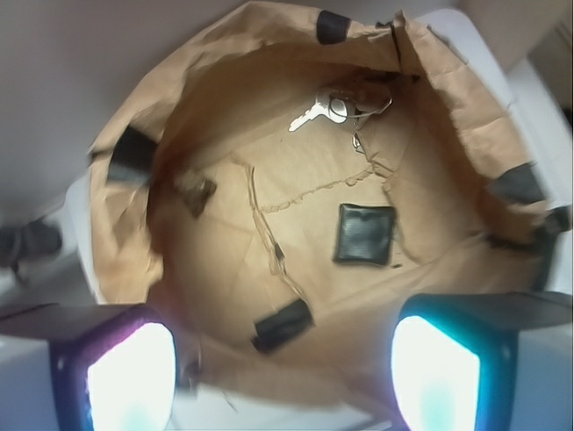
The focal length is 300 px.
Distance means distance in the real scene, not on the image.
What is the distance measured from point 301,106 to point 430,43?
12.6cm

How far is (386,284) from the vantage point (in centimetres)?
23.6

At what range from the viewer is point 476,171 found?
149 mm

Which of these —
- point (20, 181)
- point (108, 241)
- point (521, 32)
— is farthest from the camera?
point (20, 181)

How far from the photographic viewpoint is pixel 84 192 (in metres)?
0.282

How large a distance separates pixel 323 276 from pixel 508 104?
0.211 metres

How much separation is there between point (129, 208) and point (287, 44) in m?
0.142

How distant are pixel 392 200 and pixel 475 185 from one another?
6.3cm

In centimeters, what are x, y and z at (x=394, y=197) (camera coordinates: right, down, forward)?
(9.9, -1.8, 24.0)

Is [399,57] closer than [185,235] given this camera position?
Yes

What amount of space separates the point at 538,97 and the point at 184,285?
347 mm

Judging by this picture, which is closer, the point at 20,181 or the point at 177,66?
the point at 177,66

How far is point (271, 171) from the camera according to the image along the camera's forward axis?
25.8 cm

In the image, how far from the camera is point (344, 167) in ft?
0.819

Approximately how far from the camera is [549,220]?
12.3cm

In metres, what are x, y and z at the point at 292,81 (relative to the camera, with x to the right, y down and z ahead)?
(0.017, -0.116, 0.245)

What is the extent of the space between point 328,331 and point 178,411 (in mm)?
153

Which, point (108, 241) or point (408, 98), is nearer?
point (108, 241)

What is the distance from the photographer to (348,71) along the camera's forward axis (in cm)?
24.2

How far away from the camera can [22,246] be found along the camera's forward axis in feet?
0.849

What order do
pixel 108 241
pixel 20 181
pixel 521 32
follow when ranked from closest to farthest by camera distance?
pixel 108 241
pixel 521 32
pixel 20 181

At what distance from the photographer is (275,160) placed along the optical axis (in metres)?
0.258

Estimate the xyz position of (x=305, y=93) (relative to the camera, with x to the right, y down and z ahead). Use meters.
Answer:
(0.028, -0.108, 0.253)
